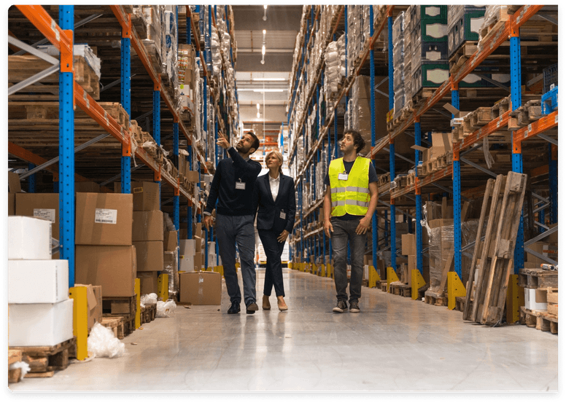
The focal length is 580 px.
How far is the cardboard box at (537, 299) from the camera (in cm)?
449.2
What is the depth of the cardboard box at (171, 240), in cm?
691.8
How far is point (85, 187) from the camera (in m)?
5.453
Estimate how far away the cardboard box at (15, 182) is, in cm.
461.7
